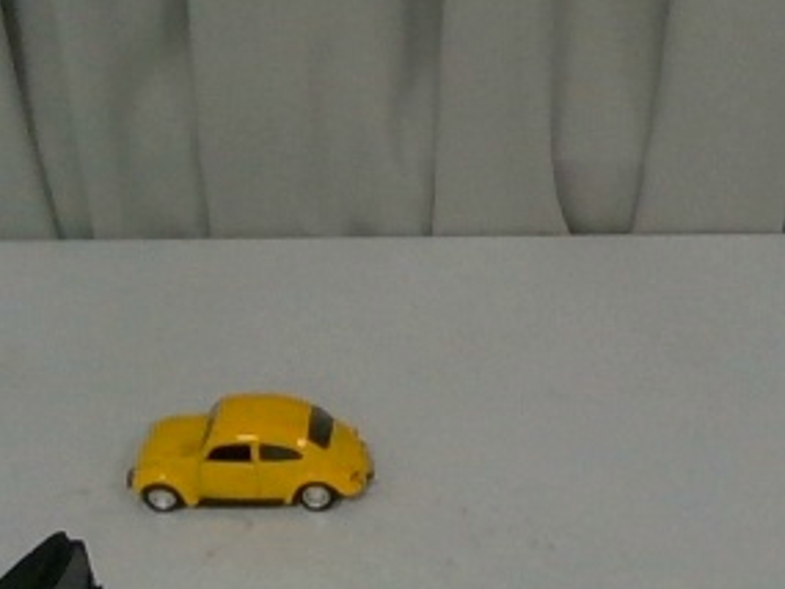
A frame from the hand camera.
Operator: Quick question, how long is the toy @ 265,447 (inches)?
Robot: 3.8
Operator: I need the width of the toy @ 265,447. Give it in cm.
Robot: 4.6
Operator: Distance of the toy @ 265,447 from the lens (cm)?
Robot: 46.0
